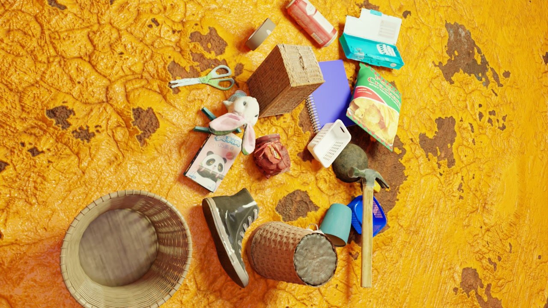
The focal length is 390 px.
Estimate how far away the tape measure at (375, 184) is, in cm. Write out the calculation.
Opposite edges: (373, 170), (373, 192)
Physical size across the line of sight ≈ 6.9 cm
Size in the image = 192 − 170 = 22 px
Depth = focal length × physical size ÷ size in the image = 390 × 6.9 ÷ 22 = 122.3 cm
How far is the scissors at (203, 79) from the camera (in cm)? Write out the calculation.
Opposite edges: (169, 82), (234, 82)
Physical size across the line of sight ≈ 16.7 cm
Size in the image = 234 − 169 = 65 px
Depth = focal length × physical size ÷ size in the image = 390 × 16.7 ÷ 65 = 100.2 cm
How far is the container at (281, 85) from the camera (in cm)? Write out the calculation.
Opposite edges: (259, 116), (318, 63)
Physical size across the line of sight ≈ 20.6 cm
Size in the image = √((318 − 259)² + (116 − 63)²) = 79 px
Depth = focal length × physical size ÷ size in the image = 390 × 20.6 ÷ 79 = 101.7 cm
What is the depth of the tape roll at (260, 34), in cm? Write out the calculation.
Opposite edges: (272, 21), (248, 47)
Physical size across the line of sight ≈ 9.5 cm
Size in the image = √((272 − 248)² + (47 − 21)²) = 35 px
Depth = focal length × physical size ÷ size in the image = 390 × 9.5 ÷ 35 = 105.9 cm
